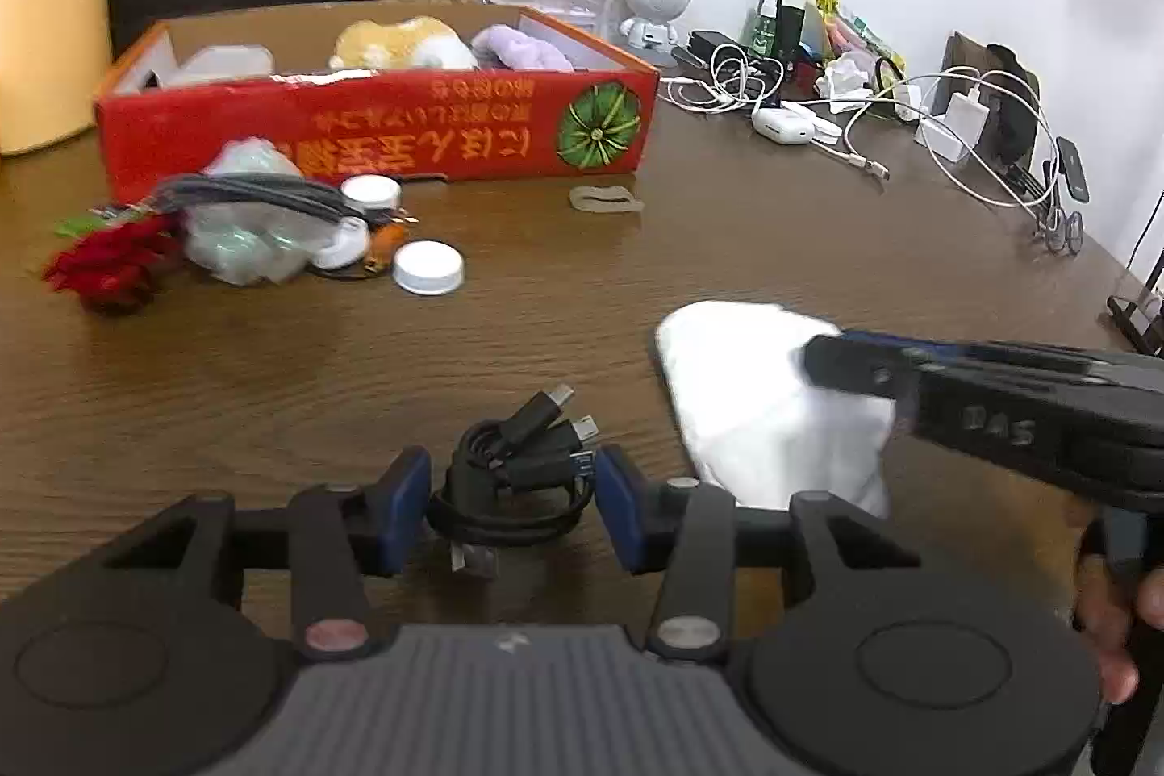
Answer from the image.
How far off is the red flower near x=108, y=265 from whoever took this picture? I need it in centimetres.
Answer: That's 19.9 cm.
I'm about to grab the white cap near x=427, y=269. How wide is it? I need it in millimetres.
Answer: That'd be about 30 mm.
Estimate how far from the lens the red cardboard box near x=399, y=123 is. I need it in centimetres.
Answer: Looks like 30.4 cm.
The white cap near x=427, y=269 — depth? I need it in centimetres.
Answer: 25.4 cm, roughly.
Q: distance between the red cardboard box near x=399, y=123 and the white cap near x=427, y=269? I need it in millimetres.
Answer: It comes to 98 mm.
